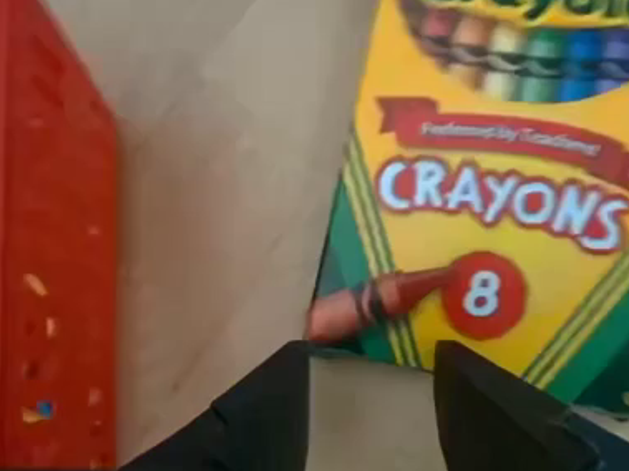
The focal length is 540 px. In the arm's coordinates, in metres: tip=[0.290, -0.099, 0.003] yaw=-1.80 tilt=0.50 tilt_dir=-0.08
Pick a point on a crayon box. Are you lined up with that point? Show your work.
Crayon box: pixel (531, 116)
Going straight down, the gripper lands at: (369, 365)
Gap right in the image ≈ 0.035 m
Gap up in the image ≈ 0.051 m
Image right, in the arm's axes = (cos(yaw), sin(yaw)) = (cos(-1.80), sin(-1.80)) = (-0.227, -0.974)
Image up, in the arm's axes = (-sin(yaw), cos(yaw)) = (0.974, -0.227)
Move = gap right × image right + gap up × image up = 0.035 × (-0.227, -0.974) + 0.051 × (0.974, -0.227) = (0.042, -0.046) m
New position = tip + move = (0.290, -0.099) + (0.042, -0.046) = (0.332, -0.145) m
Distance to move = √(0.042² + (-0.046)²) = 0.062 m
Lined up (within 0.02 m)? 0.062 ≥ 0.02, so no
